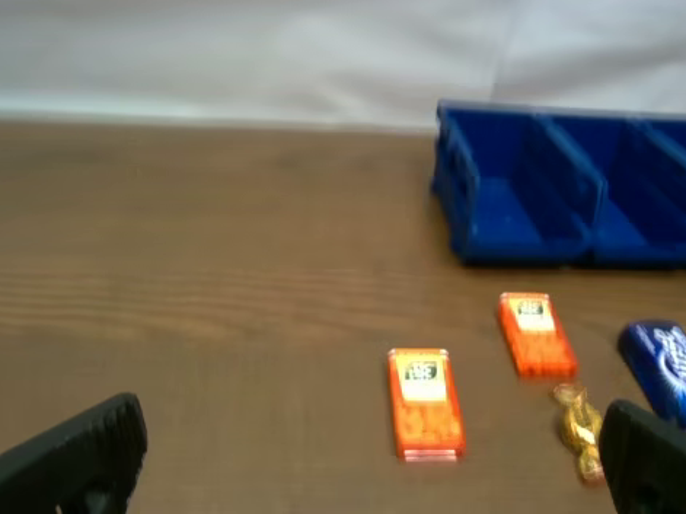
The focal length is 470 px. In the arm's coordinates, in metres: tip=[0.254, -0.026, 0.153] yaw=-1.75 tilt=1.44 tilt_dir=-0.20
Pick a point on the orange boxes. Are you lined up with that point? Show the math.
Orange boxes: pixel (427, 405)
Spot straight below the gripper: below the picture
Offset right in the picture ≈ 0.043 m
Offset up in the picture ≈ 0.118 m
Picture right, in the arm's axes = (cos(yaw), sin(yaw)) = (cos(-1.75), sin(-1.75)) = (-0.178, -0.984)
Picture up, in the arm's axes = (-sin(yaw), cos(yaw)) = (0.984, -0.178)
Move = offset right × picture right + offset up × picture up = 0.043 × (-0.178, -0.984) + 0.118 × (0.984, -0.178) = (0.108, -0.063) m
Target = tip + move = (0.254, -0.026) + (0.108, -0.063) = (0.362, -0.089) m
Distance to move = √(0.108² + (-0.063)²) = 0.125 m
Lined up (within 0.02 m)? 0.125 ≥ 0.02, so no
